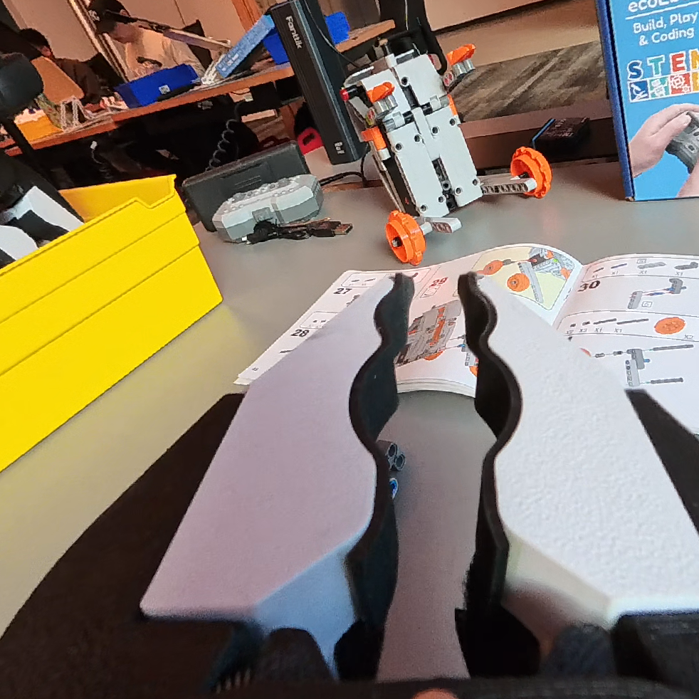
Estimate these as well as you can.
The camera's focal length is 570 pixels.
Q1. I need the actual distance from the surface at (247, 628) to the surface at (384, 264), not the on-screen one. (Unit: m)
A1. 0.378 m.

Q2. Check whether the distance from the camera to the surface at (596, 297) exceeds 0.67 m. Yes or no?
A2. No.

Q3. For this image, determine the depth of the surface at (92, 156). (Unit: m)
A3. 3.197 m.

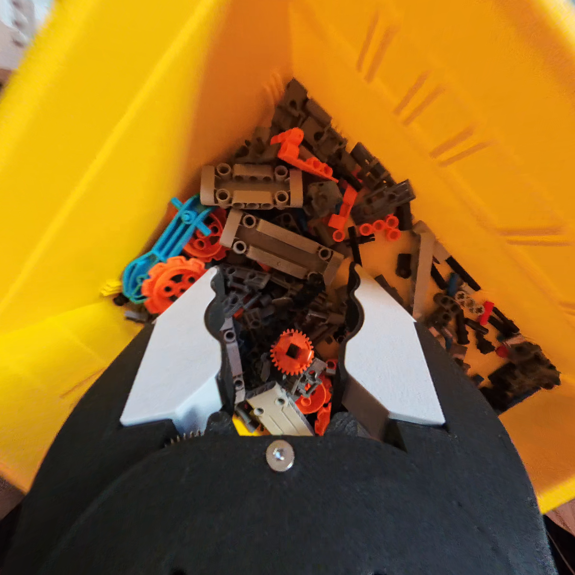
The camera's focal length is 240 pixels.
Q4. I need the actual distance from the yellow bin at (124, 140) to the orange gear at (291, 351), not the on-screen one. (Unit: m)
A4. 0.133 m.

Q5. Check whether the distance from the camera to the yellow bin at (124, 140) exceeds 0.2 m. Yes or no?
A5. No.

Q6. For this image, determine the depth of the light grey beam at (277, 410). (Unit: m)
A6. 0.160 m.

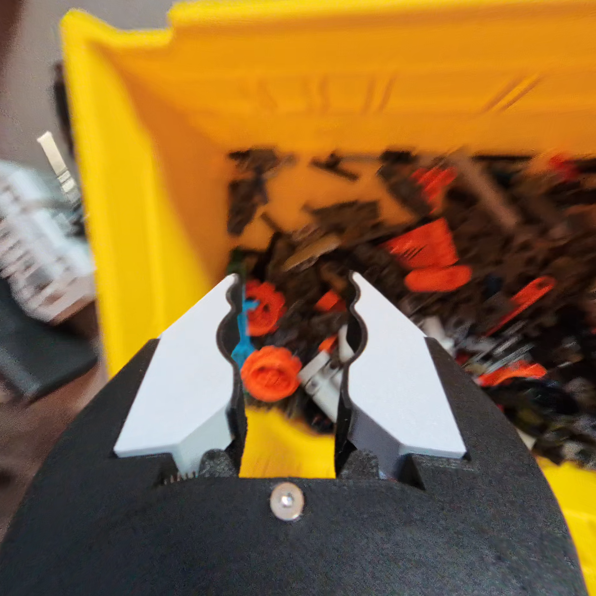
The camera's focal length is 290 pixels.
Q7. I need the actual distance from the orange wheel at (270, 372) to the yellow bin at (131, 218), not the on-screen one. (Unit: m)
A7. 0.119 m.

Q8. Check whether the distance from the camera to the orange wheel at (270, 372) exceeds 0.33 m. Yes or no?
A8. No.

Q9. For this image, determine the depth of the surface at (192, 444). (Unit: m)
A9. 0.064 m.

